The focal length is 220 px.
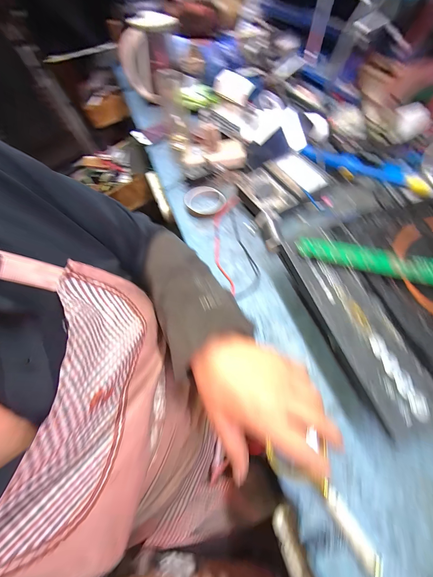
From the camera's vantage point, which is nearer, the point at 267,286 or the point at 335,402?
the point at 335,402

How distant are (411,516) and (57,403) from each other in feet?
1.187

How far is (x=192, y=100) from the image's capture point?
70.3cm

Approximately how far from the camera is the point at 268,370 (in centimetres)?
23.1

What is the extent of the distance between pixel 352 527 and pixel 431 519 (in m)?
0.086

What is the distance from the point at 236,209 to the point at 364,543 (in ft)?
1.697

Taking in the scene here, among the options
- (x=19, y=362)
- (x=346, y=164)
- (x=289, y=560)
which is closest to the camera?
(x=19, y=362)

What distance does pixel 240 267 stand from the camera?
408 mm

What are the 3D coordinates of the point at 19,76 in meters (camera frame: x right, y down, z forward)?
(-1.214, -1.313, 1.341)

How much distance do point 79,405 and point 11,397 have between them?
0.042 metres

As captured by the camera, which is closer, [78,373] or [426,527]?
[78,373]

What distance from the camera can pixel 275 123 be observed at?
577mm

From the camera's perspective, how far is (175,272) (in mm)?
291

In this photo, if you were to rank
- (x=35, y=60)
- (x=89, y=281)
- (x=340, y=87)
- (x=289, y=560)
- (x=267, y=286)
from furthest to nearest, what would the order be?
(x=35, y=60)
(x=340, y=87)
(x=267, y=286)
(x=289, y=560)
(x=89, y=281)

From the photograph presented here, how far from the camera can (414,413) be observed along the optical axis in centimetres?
22.9

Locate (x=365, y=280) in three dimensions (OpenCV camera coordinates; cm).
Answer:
(20.2, -1.2, 29.5)

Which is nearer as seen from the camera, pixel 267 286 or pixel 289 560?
pixel 289 560

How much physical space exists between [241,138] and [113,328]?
1.830 feet

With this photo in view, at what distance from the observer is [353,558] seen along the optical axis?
217mm

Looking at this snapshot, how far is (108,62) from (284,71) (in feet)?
2.993

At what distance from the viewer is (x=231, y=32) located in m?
0.906

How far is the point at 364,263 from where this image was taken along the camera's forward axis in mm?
300

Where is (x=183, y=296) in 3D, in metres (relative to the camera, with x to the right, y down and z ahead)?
(-0.039, 0.009, 0.262)
